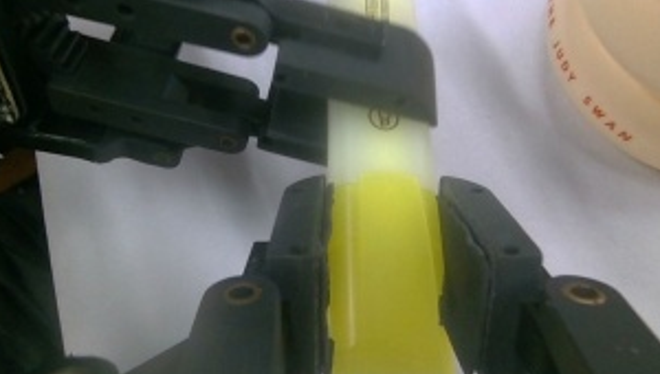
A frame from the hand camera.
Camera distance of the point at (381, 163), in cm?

Roughly 8.6 centimeters.

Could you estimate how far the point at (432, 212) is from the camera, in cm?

Roughly 8.5 centimeters.

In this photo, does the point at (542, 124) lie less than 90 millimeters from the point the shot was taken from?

No.

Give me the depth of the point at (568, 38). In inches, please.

Roughly 5.4 inches.

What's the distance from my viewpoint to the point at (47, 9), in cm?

Roughly 9.7 centimeters.

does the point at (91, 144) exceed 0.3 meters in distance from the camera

No.

